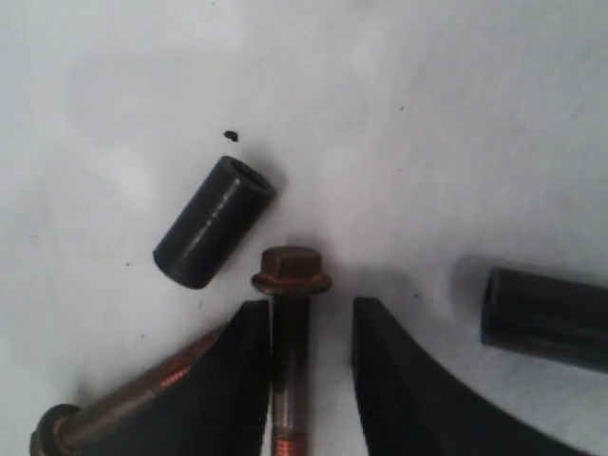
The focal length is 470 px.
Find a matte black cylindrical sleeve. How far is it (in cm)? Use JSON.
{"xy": [214, 220], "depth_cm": 11.4}
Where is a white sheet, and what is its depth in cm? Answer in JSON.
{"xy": [428, 113], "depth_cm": 11.4}
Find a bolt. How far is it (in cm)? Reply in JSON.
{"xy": [290, 318], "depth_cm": 11.4}
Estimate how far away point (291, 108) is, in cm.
12.3
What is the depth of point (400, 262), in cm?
11.7
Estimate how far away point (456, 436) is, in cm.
6.3
